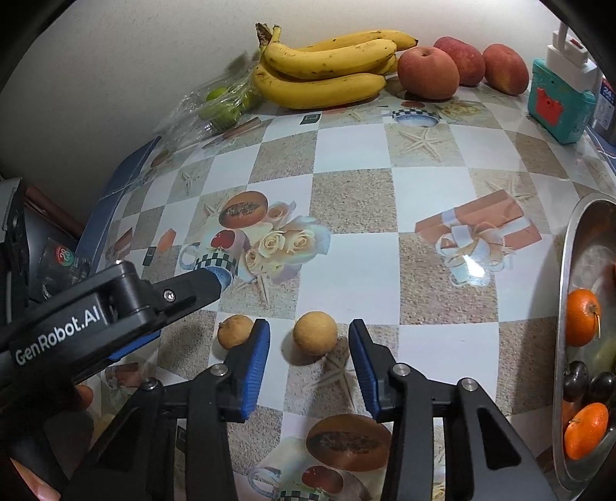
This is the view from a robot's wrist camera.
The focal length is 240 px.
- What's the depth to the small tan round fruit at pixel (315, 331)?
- 124 mm.
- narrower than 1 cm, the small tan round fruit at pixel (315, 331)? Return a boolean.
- False
